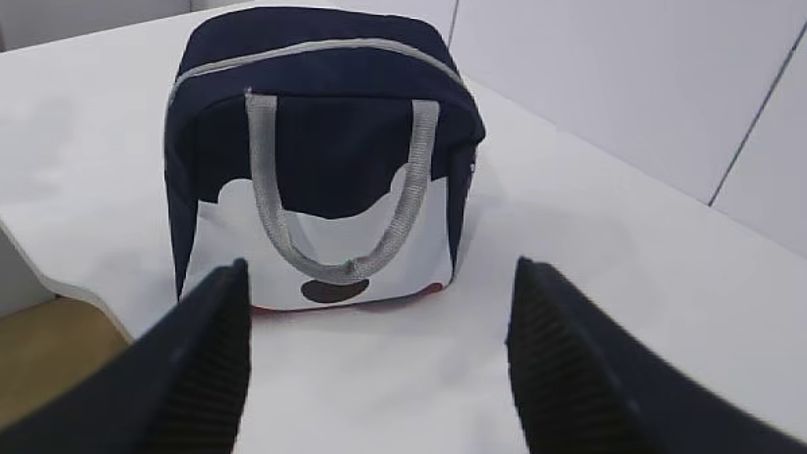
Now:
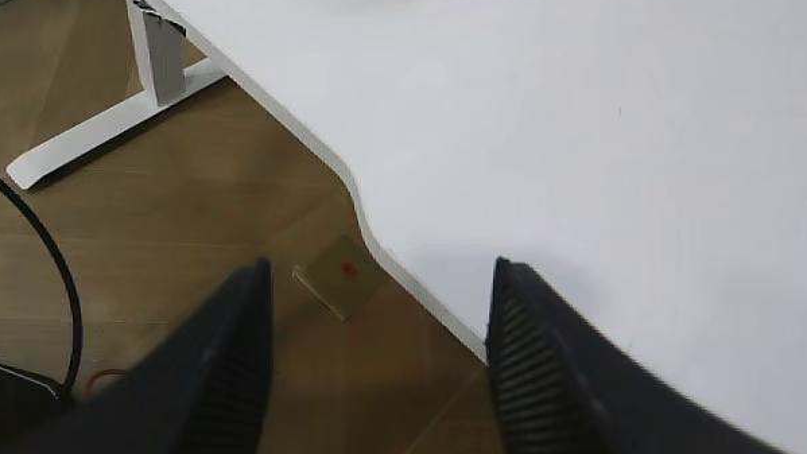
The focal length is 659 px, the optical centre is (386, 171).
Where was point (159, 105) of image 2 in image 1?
hidden
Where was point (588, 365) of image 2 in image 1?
on the gripper
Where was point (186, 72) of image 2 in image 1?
hidden
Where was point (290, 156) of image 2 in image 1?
hidden
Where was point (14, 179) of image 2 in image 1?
out of view
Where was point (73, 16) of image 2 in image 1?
hidden
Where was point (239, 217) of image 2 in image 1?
out of view
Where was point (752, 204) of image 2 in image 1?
out of view
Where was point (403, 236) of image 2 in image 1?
out of view
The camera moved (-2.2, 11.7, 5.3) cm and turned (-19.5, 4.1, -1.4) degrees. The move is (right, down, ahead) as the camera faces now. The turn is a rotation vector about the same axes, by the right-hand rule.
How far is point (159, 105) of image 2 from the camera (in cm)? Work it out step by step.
Same point in image 1: hidden, so can't triangulate
Estimated depth ≈ 142.5 cm
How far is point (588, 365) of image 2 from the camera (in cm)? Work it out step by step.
Same point in image 1: it moves with the camera, so can't triangulate
Estimated depth ≈ 8.4 cm
